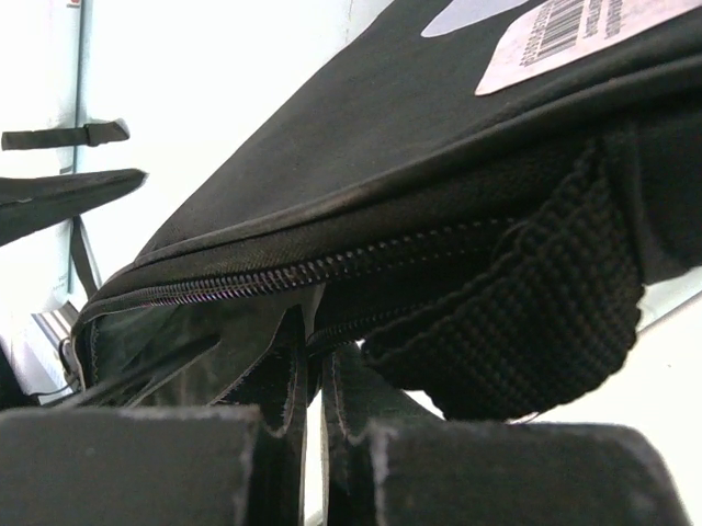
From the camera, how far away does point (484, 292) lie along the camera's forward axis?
78 millimetres

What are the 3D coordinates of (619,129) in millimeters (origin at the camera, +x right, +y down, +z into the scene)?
(39, -20, 72)

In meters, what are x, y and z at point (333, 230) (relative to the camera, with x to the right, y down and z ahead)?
(-0.003, -0.006, 0.088)

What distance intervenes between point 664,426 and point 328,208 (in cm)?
20.9

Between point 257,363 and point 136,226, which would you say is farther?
point 136,226

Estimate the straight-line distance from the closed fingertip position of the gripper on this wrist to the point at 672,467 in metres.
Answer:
0.185

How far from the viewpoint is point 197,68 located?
35.6 cm

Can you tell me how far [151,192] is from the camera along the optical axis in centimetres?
42.2

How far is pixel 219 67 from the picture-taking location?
34.2cm

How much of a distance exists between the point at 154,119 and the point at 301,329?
35.4 cm

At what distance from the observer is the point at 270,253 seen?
95 millimetres

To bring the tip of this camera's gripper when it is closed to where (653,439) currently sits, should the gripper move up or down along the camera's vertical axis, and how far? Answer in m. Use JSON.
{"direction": "down", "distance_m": 0.063}

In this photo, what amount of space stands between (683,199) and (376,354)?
0.055 meters

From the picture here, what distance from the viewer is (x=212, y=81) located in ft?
1.145

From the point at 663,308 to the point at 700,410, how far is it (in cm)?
4.5

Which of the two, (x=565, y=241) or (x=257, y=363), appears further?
(x=257, y=363)

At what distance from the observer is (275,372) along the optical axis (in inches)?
3.59

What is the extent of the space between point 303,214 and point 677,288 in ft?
0.606

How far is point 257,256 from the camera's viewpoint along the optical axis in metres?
0.097

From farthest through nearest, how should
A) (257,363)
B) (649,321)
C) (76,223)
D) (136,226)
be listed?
(76,223) → (136,226) → (649,321) → (257,363)

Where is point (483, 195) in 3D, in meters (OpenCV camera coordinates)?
(0.022, -0.011, 0.080)

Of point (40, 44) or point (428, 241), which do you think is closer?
point (428, 241)

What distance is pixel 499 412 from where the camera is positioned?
0.289 ft

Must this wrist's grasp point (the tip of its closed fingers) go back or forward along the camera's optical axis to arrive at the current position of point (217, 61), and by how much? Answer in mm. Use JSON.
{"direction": "forward", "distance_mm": 193}

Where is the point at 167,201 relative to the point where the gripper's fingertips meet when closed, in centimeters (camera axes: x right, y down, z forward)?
(-15.3, -7.2, 26.2)

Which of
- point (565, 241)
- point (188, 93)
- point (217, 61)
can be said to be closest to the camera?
point (565, 241)
